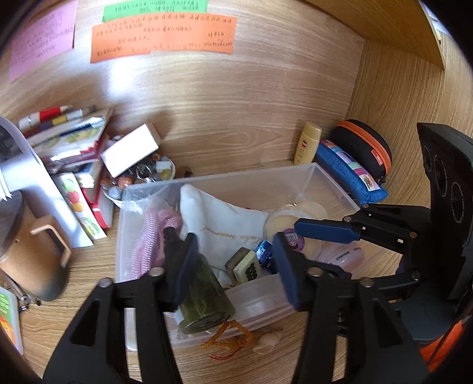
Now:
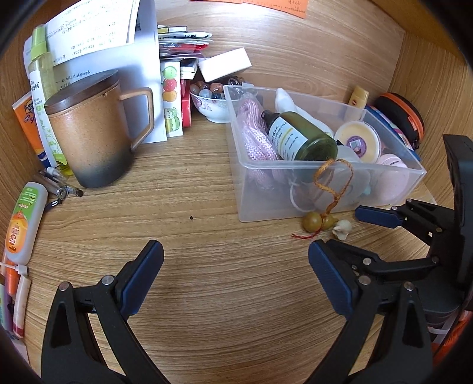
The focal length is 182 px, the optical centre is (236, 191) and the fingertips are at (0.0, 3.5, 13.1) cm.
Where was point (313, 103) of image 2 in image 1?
[238, 180]
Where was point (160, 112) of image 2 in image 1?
[75, 224]
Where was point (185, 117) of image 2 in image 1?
[101, 222]
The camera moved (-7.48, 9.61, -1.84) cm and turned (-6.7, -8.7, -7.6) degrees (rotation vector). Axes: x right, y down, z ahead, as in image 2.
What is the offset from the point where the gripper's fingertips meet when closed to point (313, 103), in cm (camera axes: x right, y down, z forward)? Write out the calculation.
Match in image 1: (238, 180)
Lens distortion: too large to triangulate
Depth by eye ~ 23.0 cm
Right of the camera ~ 11.4 cm
Down from the camera ~ -13.0 cm
Offset = (right, down, depth) - fingertips = (11.4, -13.0, 23.0) - (0.0, 3.5, 13.1) = (11.4, -16.5, 9.9) cm
Between the fingers? no
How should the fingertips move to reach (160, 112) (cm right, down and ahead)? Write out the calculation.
Match in image 1: (75, 224)
Lens distortion: too large to triangulate
Depth by eye ~ 20.3 cm
Right of the camera ~ -9.7 cm
Down from the camera ~ -10.1 cm
Offset = (right, down, depth) - fingertips = (-9.7, -10.1, 20.3) - (0.0, 3.5, 13.1) = (-9.7, -13.6, 7.2) cm
Between the fingers? no
